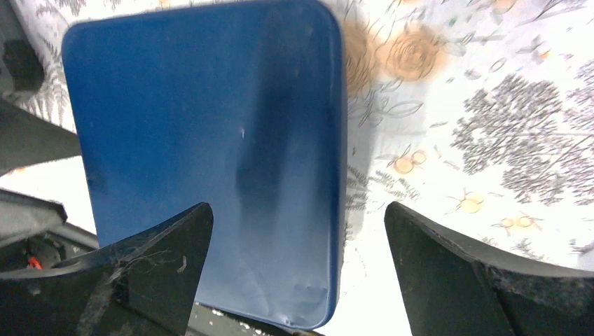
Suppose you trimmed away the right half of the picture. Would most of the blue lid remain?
Yes
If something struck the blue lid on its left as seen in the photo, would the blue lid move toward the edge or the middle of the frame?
The middle
